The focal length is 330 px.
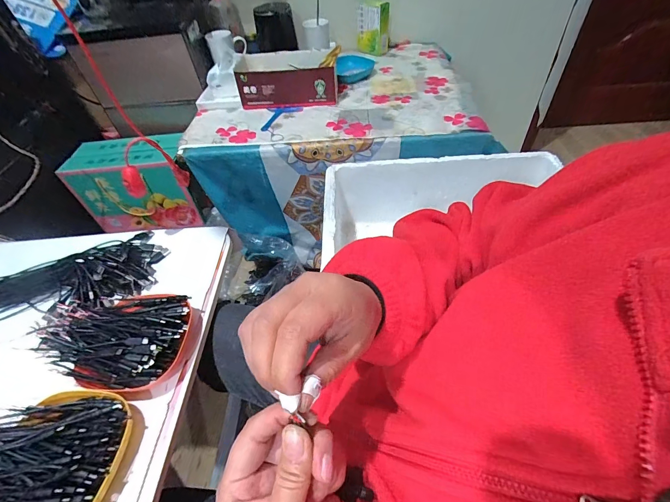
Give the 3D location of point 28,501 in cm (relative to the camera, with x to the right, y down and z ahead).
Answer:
(-29.3, 24.0, 31.5)

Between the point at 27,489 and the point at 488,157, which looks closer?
the point at 27,489

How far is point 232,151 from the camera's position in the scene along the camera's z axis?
2.445 feet

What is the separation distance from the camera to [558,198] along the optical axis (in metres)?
0.252

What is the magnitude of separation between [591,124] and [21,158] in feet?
7.182

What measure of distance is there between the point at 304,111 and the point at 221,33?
380 mm

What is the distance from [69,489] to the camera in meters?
0.317

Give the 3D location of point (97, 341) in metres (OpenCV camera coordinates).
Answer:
(-0.296, 0.113, 0.410)

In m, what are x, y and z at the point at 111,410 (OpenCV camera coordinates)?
(-0.253, 0.181, 0.372)

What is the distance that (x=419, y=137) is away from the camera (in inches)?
28.58

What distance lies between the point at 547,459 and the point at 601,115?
1.986 meters

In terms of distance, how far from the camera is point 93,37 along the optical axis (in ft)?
2.595

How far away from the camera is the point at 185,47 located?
83.2cm

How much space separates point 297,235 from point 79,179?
23.96 inches

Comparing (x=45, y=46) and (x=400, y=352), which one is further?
(x=45, y=46)

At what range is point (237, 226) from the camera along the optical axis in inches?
37.23

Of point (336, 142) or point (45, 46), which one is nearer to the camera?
point (336, 142)

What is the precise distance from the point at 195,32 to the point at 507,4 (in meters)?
0.855

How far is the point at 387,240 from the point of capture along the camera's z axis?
0.319m

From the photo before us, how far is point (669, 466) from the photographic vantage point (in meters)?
0.132

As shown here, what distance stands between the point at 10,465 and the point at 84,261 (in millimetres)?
284

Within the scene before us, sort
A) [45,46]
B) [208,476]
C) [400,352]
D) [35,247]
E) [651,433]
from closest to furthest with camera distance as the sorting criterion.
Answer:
1. [651,433]
2. [400,352]
3. [35,247]
4. [208,476]
5. [45,46]

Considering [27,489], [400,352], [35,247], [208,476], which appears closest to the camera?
[400,352]
